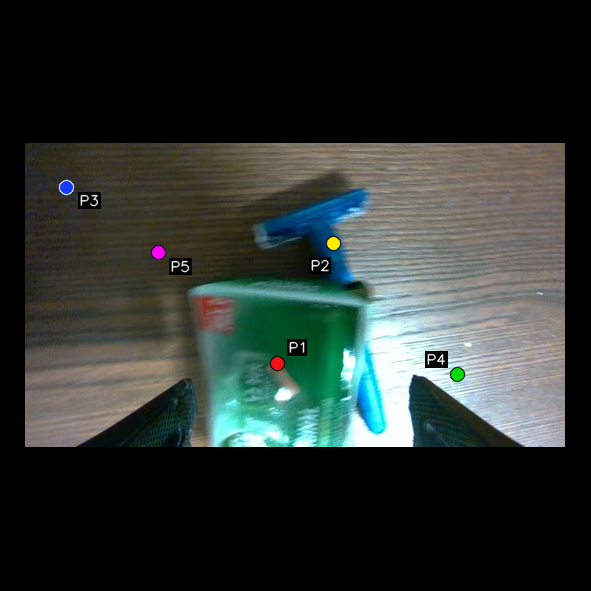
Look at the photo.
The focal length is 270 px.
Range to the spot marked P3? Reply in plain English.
Depth: 9.5 cm.
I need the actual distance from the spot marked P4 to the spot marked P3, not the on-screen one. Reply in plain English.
Somewhere around 19.4 cm.
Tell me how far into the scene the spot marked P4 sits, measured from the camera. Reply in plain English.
It's about 14.7 cm away.
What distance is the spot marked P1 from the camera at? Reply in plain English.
Looks like 8.3 cm.
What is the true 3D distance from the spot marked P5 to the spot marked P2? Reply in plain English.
Estimated: 6.7 cm.
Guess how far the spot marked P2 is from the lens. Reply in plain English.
Roughly 10.4 cm from the viewpoint.
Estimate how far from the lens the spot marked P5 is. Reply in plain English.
Around 10.5 cm.
